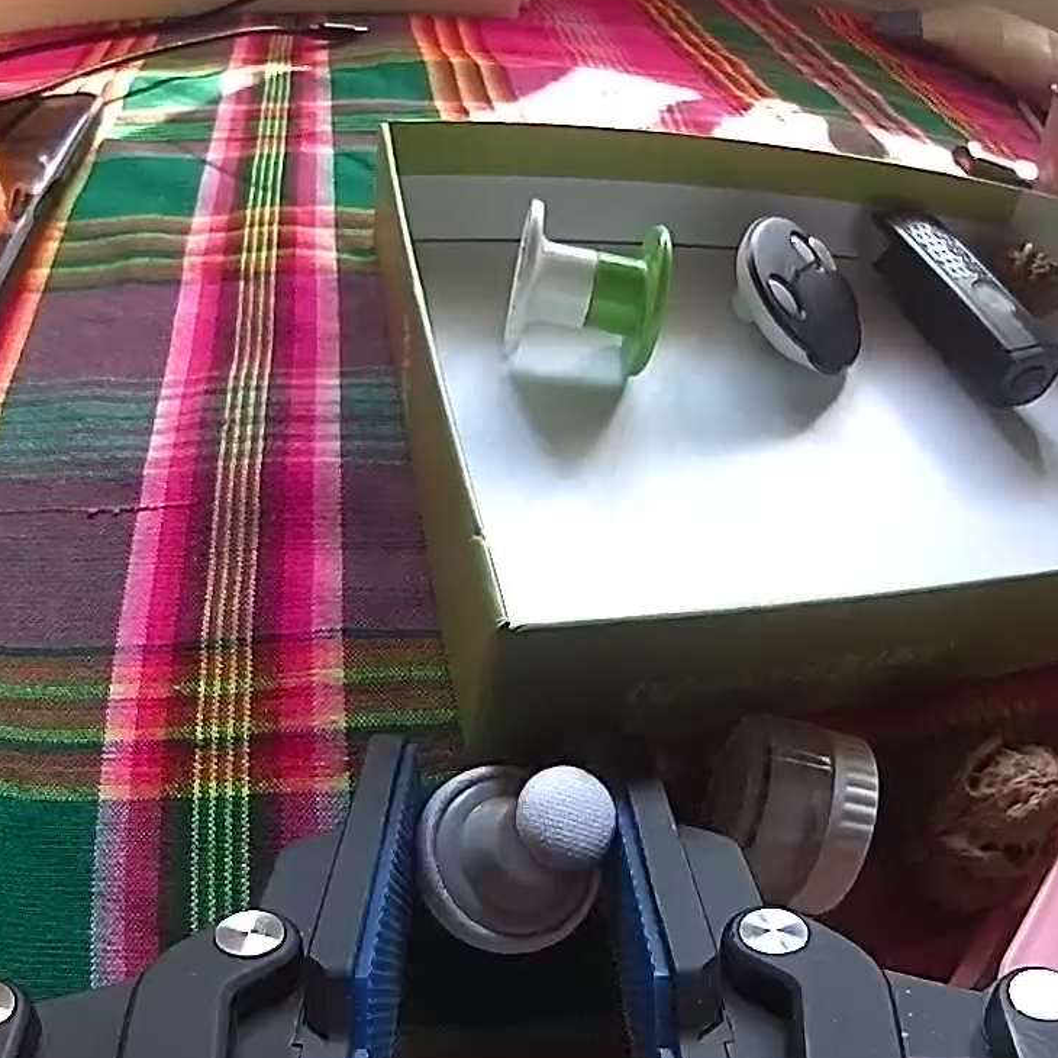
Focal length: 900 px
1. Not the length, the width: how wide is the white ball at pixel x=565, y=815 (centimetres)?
Looks like 1.2 centimetres.
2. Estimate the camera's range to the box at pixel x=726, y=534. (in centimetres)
Roughly 17.1 centimetres.
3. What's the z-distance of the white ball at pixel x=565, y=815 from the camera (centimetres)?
About 9.8 centimetres.
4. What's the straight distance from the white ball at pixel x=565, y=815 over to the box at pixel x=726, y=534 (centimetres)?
Around 8.8 centimetres.
